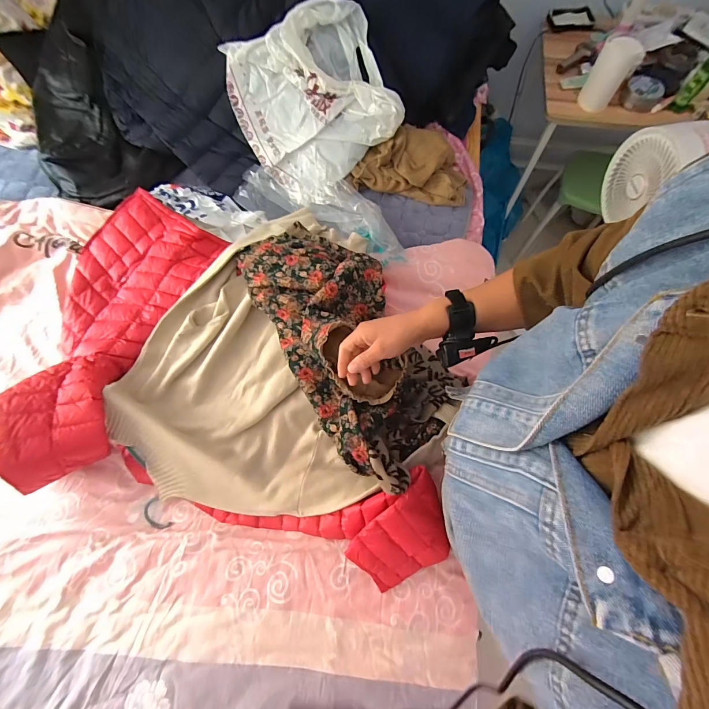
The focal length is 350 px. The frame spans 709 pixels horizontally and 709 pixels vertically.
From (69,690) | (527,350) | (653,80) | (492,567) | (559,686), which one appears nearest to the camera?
(559,686)

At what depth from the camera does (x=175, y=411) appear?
663 millimetres

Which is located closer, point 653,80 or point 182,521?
point 182,521

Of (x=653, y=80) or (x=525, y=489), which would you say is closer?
(x=525, y=489)

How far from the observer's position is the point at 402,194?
88.7 cm

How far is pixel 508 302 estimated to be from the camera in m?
0.467

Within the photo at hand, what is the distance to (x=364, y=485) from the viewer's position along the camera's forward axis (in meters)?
0.601

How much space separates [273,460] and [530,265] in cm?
51.0

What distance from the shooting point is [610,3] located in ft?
3.796

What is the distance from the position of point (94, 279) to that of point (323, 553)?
712 mm

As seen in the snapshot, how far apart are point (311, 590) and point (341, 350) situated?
412 mm

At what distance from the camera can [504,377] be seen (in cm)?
33.1

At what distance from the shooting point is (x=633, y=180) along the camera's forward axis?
882 millimetres

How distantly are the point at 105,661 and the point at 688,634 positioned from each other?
2.516 ft

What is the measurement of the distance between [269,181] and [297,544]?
79.7 cm

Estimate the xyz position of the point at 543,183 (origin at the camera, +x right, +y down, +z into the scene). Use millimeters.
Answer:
(902, -816, 1674)

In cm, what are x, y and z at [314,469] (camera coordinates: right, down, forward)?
(-7.1, 20.7, 63.0)

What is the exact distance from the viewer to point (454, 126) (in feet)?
3.261

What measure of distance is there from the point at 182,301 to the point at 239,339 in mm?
145

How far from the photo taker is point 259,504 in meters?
0.595

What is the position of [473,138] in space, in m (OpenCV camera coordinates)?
(0.345, -0.626, 1.013)

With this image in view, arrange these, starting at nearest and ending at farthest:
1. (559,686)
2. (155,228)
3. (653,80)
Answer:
(559,686) < (155,228) < (653,80)

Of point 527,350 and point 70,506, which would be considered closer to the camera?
point 527,350
